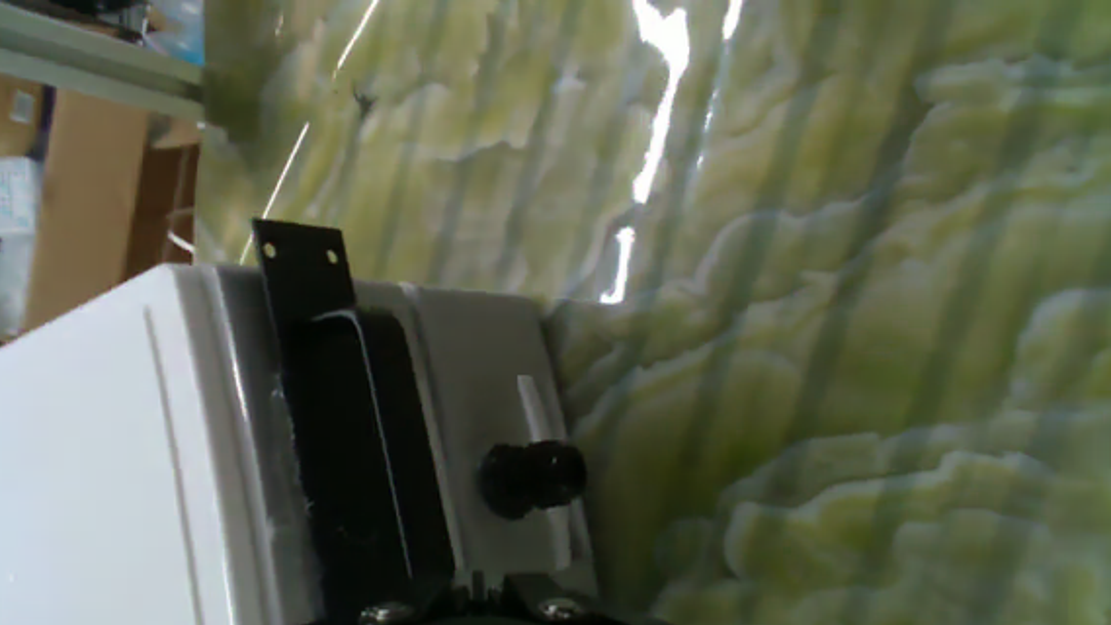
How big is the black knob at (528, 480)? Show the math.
Real span ~ 4.0 cm
Opposite edges: (481, 485), (586, 474)
Span in the image = sqrt((586 - 481)**2 + (485 - 474)**2) = 106 px
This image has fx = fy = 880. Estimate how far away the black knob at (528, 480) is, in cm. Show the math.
Depth = focal length * real span / span in the image = 880 * 4.0 / 106 = 33.2 cm
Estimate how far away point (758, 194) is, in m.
0.363
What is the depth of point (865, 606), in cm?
33.8
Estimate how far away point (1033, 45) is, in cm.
30.9
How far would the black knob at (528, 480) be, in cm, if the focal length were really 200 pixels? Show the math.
Depth = focal length * real span / span in the image = 200 * 4.0 / 106 = 7.5 cm
